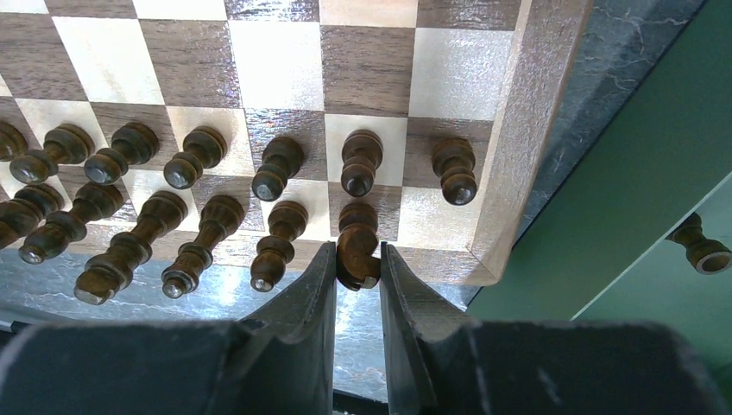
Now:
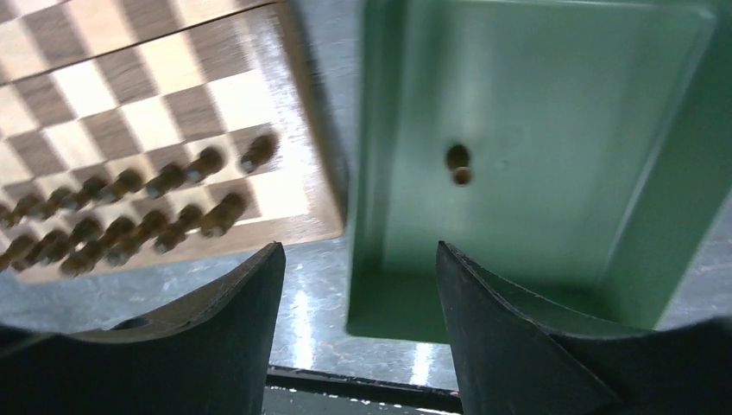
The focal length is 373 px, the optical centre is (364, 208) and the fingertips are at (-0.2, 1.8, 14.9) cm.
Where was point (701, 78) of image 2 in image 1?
out of view
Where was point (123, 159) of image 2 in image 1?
[199, 110]
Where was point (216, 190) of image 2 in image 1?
[341, 192]
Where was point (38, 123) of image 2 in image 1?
[50, 4]
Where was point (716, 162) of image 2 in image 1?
out of view
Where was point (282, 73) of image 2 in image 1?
[550, 60]
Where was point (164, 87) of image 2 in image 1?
[330, 12]
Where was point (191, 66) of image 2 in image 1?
out of view
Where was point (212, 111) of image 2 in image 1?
[401, 77]
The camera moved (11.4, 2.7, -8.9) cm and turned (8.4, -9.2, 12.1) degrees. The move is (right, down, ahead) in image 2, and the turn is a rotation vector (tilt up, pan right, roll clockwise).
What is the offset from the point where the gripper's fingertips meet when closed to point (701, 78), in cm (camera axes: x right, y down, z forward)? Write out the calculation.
Same point in image 1: out of view, so can't triangulate
Depth by eye ≈ 19.7 cm
Right of the camera ≈ 18.0 cm
Down from the camera ≈ -6.9 cm
From the fingertips = (right, down, depth) - fingertips = (18.0, -6.9, 19.7) - (-0.2, 1.8, 14.9) = (18.2, -8.7, 4.8) cm
Is that point where the fingertips would close? no
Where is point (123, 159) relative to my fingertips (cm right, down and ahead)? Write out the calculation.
Same point in image 1: (199, 110)
Lens distortion: small
With the camera's turn undone = (199, 110) rotated by (-8.4, 9.2, -12.1) degrees = (259, 198)
Disparity in x = 259 - 123 = 136 px
Pixels from centre = 259 - 364 = -105 px
Depth = (focal length × move right - pixels from centre × move ahead) / disparity = (373 × 11.4 - (-105) × (-8.9)) / 136 = (4252.2 - 934.5) / 136 = 3317.7 / 136 = 24.4 cm
Right of the camera ≈ -16.0 cm
Down from the camera ≈ -3.2 cm
From the fingertips = (right, down, depth) - fingertips = (-16.0, -3.2, 24.4) - (-0.2, 1.8, 14.9) = (-15.8, -5.0, 9.5) cm
Is that point where the fingertips would close? no
